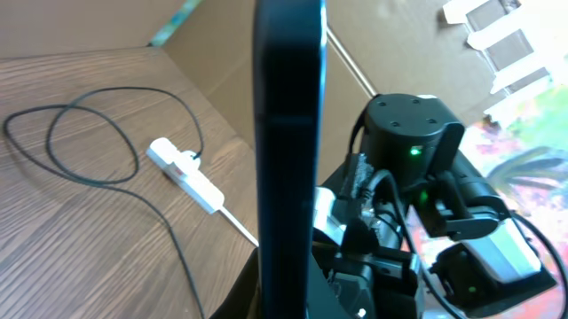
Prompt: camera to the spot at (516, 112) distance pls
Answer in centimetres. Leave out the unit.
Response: 86.8

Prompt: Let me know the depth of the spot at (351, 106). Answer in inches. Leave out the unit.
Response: 36.2

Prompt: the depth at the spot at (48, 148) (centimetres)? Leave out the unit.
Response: 45.7

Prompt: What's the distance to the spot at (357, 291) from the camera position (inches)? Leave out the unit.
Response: 6.8

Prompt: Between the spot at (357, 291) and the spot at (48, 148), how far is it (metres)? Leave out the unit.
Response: 0.519

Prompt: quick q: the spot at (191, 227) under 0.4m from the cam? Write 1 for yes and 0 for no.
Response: 0

